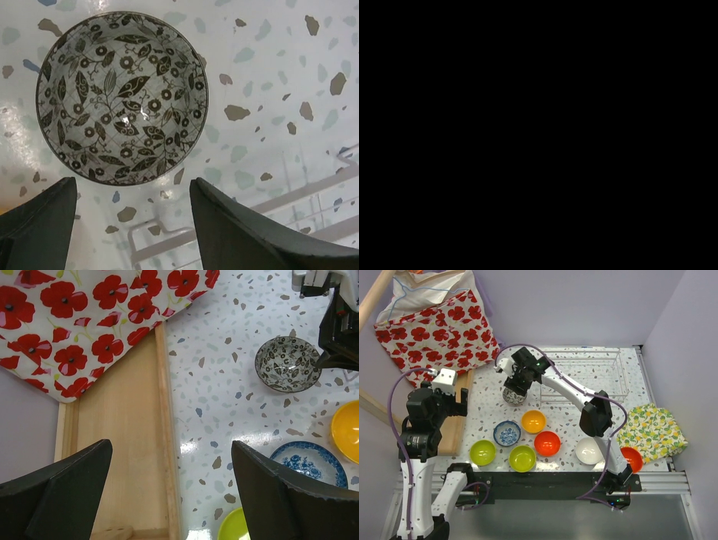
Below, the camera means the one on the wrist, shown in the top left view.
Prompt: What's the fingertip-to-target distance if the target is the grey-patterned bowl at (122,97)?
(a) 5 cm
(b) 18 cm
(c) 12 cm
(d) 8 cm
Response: c

